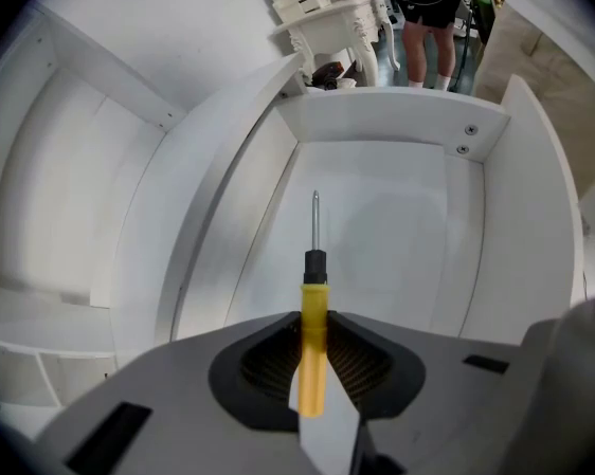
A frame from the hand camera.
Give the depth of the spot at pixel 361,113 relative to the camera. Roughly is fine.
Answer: The depth of the spot at pixel 361,113 is 0.15 m.
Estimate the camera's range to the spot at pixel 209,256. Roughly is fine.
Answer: The spot at pixel 209,256 lies at roughly 0.19 m from the camera.
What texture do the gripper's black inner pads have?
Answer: Fine ridges or a grid-like texture
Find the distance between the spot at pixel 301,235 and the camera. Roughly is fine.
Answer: Seen from the camera, the spot at pixel 301,235 lies at a depth of 0.19 m.
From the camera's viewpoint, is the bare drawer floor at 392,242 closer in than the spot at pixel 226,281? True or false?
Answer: True.
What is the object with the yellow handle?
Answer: It is a screwdriver with a yellow and black handle and a metal shaft.
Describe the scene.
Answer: A gripper holds a screwdriver over a white, box-like furniture compartment, with more white compartments to the left. In the background there is an ornate white piece of furniture with curved legs, and a person's bare legs in dark shorts and white socks are visible.
